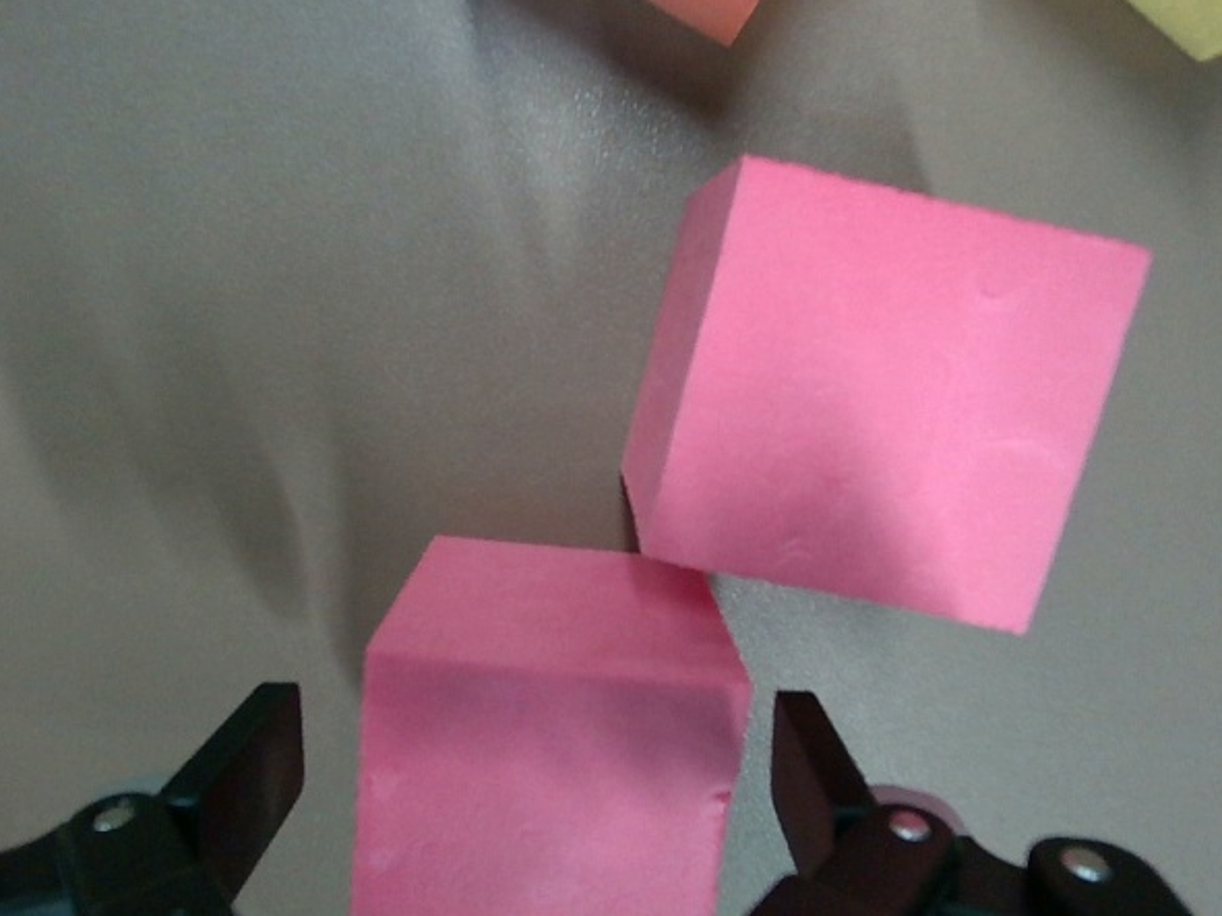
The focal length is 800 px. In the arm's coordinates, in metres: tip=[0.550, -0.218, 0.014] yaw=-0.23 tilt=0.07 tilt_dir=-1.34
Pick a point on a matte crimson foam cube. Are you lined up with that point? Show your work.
Matte crimson foam cube: pixel (883, 362)
Spot straight below the gripper: (539, 731)
Error right in the image ≈ 0.053 m
Error up in the image ≈ 0.077 m
Image right, in the arm's axes = (cos(yaw), sin(yaw)) = (cos(-0.23), sin(-0.23)) = (0.974, -0.228)
Image up, in the arm's axes = (-sin(yaw), cos(yaw)) = (0.228, 0.974)
Move = error right × image right + error up × image up = 0.053 × (0.974, -0.228) + 0.077 × (0.228, 0.974) = (0.069, 0.063) m
New position = tip + move = (0.550, -0.218) + (0.069, 0.063) = (0.619, -0.155) m
Distance to move = √(0.069² + 0.063²) = 0.093 m
Lined up (within 0.02 m)? 0.093 ≥ 0.02, so no
